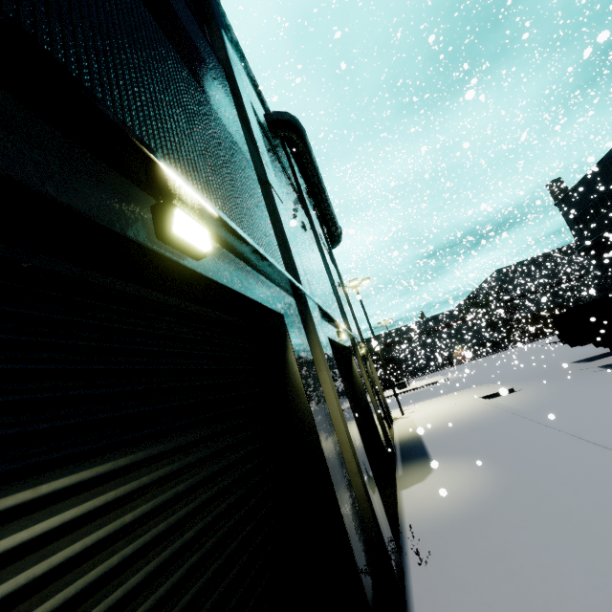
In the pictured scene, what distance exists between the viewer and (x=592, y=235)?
31906 mm

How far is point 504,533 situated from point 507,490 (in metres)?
1.71

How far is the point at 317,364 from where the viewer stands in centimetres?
523

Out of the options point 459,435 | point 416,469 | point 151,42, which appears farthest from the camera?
point 459,435

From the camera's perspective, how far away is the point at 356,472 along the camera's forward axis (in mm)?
4750

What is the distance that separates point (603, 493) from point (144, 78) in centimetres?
914

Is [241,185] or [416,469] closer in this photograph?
[241,185]

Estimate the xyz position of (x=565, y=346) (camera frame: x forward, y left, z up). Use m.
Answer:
(33.72, -28.61, -4.48)

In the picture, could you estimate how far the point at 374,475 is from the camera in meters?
8.95

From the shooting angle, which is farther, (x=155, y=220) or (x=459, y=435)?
(x=459, y=435)

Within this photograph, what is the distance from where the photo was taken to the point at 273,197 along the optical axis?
6.14 metres

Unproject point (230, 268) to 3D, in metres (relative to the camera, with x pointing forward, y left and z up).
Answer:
(3.20, 0.78, 0.39)

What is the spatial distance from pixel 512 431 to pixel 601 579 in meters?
7.46

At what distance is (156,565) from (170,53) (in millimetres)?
5146

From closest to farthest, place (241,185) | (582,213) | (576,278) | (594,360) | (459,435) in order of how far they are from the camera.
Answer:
1. (241,185)
2. (459,435)
3. (594,360)
4. (582,213)
5. (576,278)

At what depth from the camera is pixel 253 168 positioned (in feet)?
20.8

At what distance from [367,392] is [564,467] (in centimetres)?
639

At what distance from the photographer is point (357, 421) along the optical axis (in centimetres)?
949

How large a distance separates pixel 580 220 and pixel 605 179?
5.70 m

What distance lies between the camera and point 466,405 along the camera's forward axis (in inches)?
678

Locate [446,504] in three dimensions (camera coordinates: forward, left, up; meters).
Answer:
(6.90, -3.16, -4.47)

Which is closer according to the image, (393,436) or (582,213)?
(393,436)

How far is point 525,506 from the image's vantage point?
5863 millimetres
